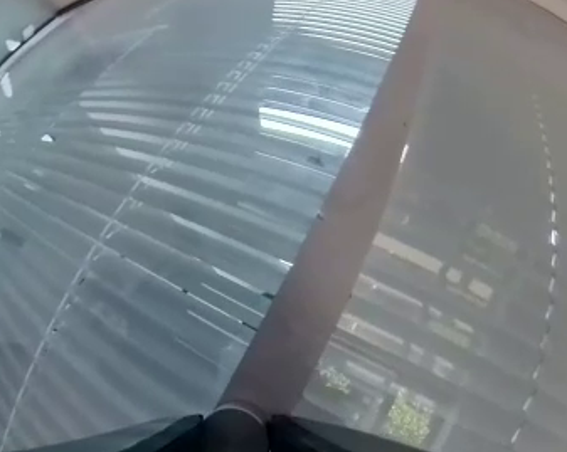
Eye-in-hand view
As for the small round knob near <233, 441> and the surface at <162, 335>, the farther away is the surface at <162, 335>.
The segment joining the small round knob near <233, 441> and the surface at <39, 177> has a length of 32.6 cm.
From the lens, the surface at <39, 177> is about 21.6 cm away.
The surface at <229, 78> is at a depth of 26.3 cm.
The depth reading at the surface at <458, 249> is 16.5 cm.
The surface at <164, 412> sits 11.3 cm from the camera.
